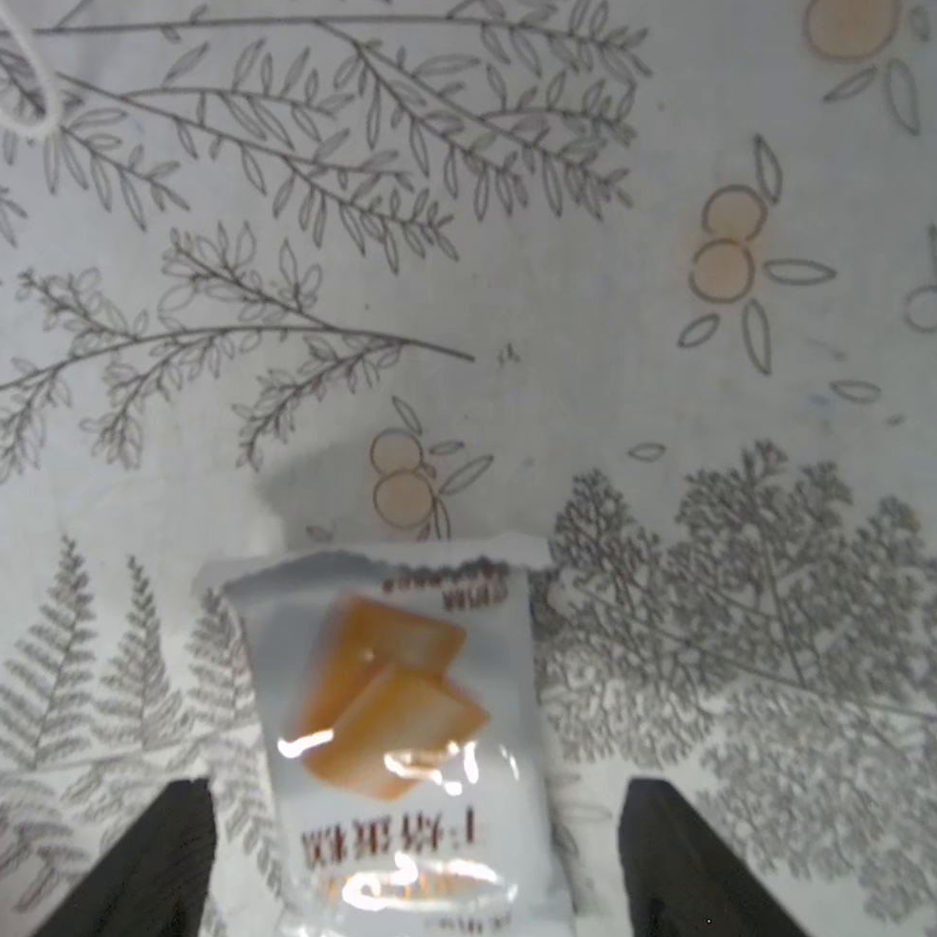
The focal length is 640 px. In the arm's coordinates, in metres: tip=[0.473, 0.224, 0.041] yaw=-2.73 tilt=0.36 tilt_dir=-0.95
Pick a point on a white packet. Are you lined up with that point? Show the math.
White packet: pixel (390, 633)
Going straight down, the gripper lands at: (423, 786)
Error right in the image ≈ -0.006 m
Error up in the image ≈ 0.024 m
Image right, in the arm's axes = (cos(yaw), sin(yaw)) = (cos(-2.73), sin(-2.73)) = (-0.916, -0.400)
Image up, in the arm's axes = (-sin(yaw), cos(yaw)) = (0.400, -0.916)
Move = error right × image right + error up × image up = -0.006 × (-0.916, -0.400) + 0.024 × (0.400, -0.916) = (0.015, -0.020) m
New position = tip + move = (0.473, 0.224) + (0.015, -0.020) = (0.488, 0.204) m
Length of the move = √(0.015² + (-0.020)²) = 0.025 m
Lined up (within 0.02 m)? 0.025 ≥ 0.02, so no
